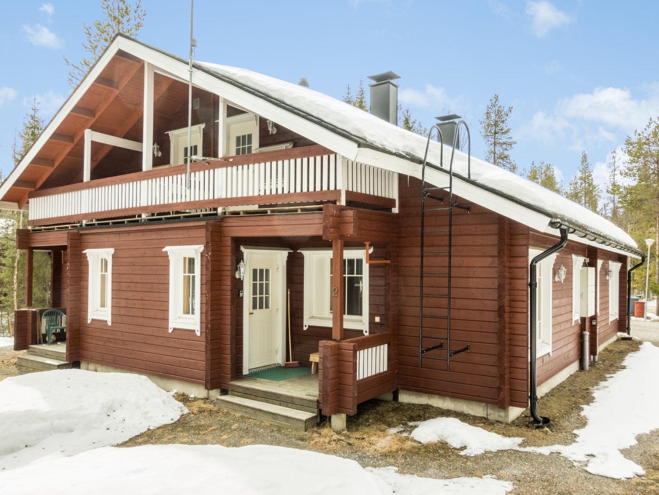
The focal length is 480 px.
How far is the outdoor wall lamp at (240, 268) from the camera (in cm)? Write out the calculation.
Opposite edges: (242, 260), (238, 279)
True size ~ 34.0 cm
Apparent size = sqrt((242 - 238)**2 + (279 - 260)**2) = 19 px
Distance from the camera = focal length * true size / apparent size = 480 * 34.0 / 19 = 858.9 cm
